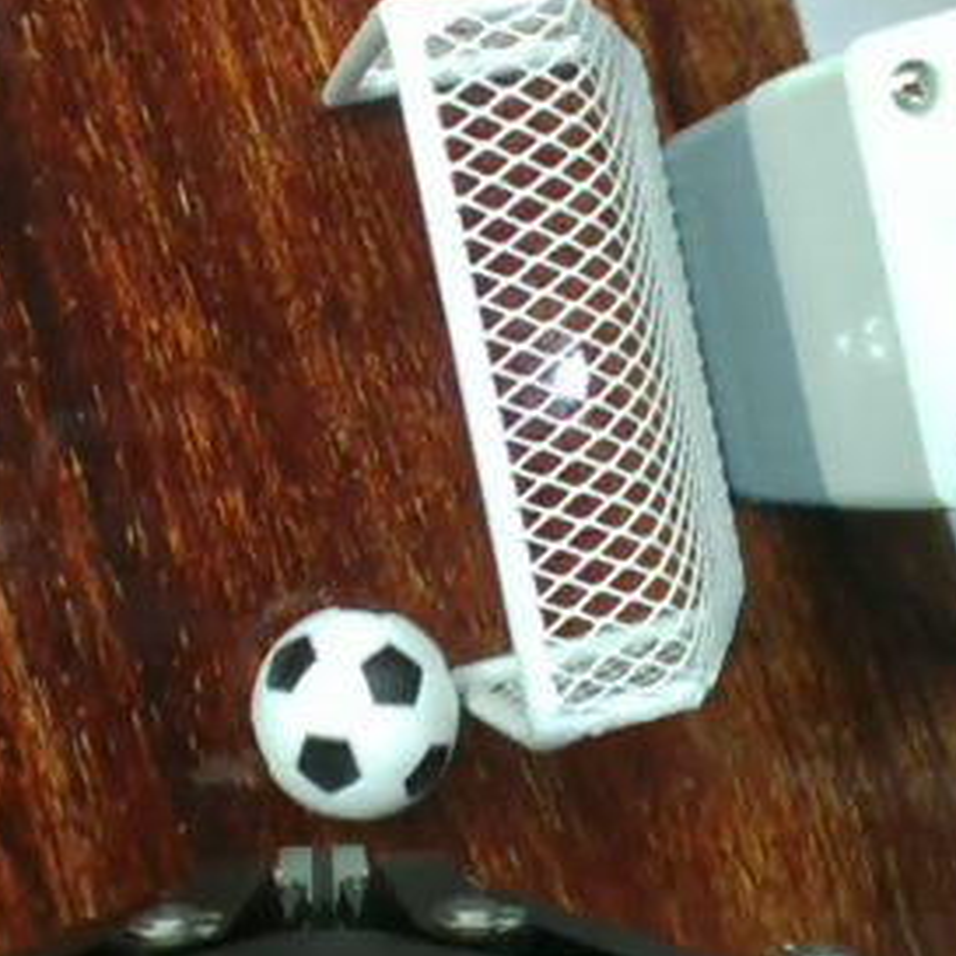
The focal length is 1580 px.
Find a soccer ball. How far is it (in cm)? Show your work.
Location: (351, 684)
Endpoints: (355, 611), (355, 817)
Apparent size = 817 - 611 = 206 px
Actual size ≈ 3.4 cm
Distance from the camera = focal length · actual size / apparent size = 1580 · 3.4 / 206 = 26.1 cm
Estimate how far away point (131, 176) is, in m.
0.281
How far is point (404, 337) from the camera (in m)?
0.291
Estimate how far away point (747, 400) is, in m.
0.284
